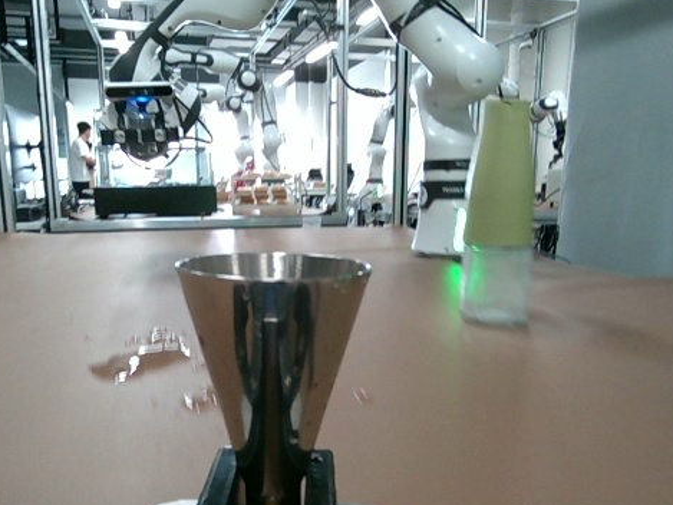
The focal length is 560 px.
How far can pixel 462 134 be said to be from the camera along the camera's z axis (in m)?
1.075

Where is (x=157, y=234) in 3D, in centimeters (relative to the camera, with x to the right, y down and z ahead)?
(-50.6, -5.0, 154.8)

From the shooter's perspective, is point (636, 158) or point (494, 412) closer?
point (494, 412)

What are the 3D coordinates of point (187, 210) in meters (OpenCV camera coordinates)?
(-0.618, -0.173, 2.284)

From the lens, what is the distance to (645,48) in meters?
1.657

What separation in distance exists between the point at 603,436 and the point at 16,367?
1.438 ft

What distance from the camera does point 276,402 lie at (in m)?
0.120

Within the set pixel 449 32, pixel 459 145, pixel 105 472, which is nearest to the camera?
pixel 105 472

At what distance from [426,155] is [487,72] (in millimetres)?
239

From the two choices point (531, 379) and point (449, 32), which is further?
point (449, 32)

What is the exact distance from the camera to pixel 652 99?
5.362 feet

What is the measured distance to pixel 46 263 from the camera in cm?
101.9

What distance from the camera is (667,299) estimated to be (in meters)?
0.721

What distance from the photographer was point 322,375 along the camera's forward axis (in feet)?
0.406

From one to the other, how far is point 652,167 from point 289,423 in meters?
1.781

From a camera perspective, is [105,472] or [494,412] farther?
[494,412]

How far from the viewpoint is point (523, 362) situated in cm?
47.2

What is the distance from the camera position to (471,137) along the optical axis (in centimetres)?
107.6

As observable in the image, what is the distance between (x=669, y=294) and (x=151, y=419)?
27.25 inches

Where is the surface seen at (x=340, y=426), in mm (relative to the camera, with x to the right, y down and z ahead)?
(2, 109, 343)

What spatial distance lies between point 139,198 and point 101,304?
1.635 metres

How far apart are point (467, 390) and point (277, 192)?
2.256 m

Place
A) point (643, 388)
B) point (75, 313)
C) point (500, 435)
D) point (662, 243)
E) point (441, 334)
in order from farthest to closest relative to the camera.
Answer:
1. point (662, 243)
2. point (75, 313)
3. point (441, 334)
4. point (643, 388)
5. point (500, 435)
